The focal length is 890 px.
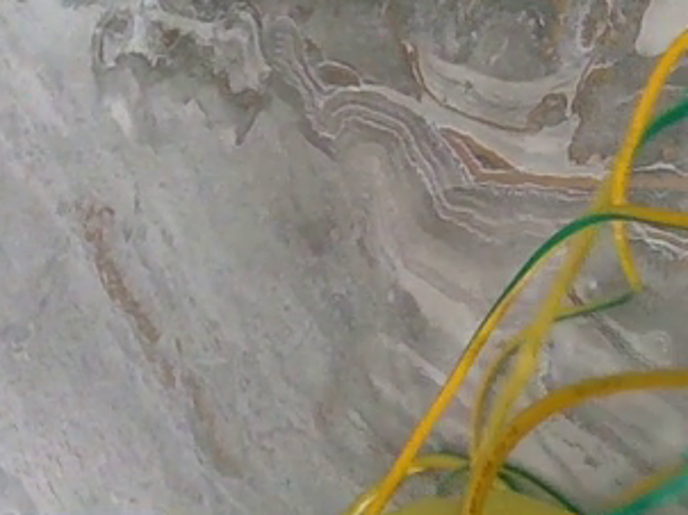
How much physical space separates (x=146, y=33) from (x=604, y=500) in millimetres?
205

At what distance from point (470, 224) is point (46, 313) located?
20.0 centimetres

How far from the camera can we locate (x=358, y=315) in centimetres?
21.0

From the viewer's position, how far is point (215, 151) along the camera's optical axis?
25.7 centimetres

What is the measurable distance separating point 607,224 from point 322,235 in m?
0.081

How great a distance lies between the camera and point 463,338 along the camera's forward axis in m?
0.186

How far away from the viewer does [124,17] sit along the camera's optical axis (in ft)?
0.986

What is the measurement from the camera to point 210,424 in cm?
25.3

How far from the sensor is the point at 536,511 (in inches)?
3.45

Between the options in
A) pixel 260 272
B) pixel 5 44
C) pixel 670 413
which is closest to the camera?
pixel 670 413

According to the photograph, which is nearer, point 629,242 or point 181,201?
point 629,242

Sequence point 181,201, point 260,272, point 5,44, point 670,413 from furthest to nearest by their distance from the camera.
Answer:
1. point 5,44
2. point 181,201
3. point 260,272
4. point 670,413

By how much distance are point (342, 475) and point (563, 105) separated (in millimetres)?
101

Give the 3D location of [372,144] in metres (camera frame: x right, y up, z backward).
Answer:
(0.007, 0.026, -0.208)

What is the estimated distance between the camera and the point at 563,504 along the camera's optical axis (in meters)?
0.166

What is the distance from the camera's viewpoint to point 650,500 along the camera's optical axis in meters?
0.152

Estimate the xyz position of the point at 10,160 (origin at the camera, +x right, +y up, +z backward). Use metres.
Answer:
(-0.129, 0.038, -0.364)

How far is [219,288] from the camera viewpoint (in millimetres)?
252

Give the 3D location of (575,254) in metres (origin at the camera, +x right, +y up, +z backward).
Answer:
(0.044, 0.001, -0.165)

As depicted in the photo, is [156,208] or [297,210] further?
[156,208]

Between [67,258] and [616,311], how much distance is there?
219mm

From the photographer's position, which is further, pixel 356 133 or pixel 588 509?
pixel 356 133

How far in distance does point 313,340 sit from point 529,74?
8.6cm
